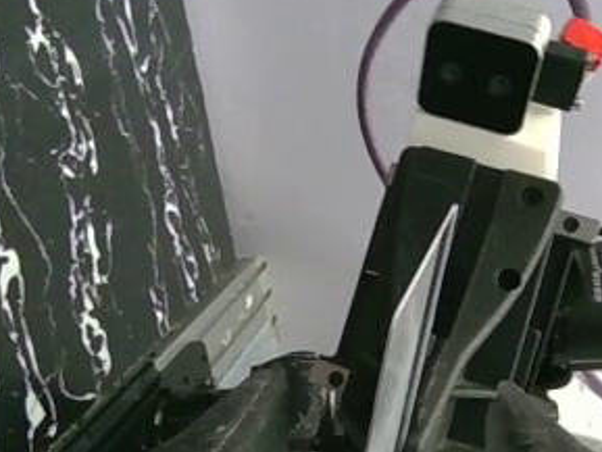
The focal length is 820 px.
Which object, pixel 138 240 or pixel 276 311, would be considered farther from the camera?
pixel 276 311

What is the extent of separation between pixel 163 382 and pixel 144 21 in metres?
0.269

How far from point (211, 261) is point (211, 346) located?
0.076 meters

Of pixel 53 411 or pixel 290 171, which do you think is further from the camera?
pixel 290 171

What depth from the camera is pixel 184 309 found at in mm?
648

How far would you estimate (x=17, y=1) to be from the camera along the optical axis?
1.572ft

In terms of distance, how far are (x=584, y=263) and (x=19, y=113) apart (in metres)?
0.309

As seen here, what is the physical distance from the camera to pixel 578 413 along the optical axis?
0.460m

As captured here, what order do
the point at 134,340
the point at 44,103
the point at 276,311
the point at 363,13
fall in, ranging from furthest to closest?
the point at 276,311 > the point at 363,13 > the point at 134,340 > the point at 44,103

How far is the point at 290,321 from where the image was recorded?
2.765 feet

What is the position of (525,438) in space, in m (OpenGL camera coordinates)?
(0.029, -0.028, -0.103)

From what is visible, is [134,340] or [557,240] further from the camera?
[134,340]

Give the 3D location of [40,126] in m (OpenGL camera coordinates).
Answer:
(-0.146, 0.055, -0.486)

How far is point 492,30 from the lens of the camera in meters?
0.284

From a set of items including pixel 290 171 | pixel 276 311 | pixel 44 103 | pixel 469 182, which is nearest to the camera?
pixel 469 182

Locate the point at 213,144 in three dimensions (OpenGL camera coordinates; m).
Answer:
(-0.079, 0.074, -0.779)

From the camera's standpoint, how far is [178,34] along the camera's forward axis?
705mm

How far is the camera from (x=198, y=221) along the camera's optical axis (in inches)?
27.59

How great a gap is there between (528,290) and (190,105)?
1.576 ft

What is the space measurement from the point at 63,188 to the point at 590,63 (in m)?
0.320

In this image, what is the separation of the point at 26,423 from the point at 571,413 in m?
0.300

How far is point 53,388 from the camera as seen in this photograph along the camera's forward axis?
46.0 centimetres

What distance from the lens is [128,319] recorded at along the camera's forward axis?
55.6cm
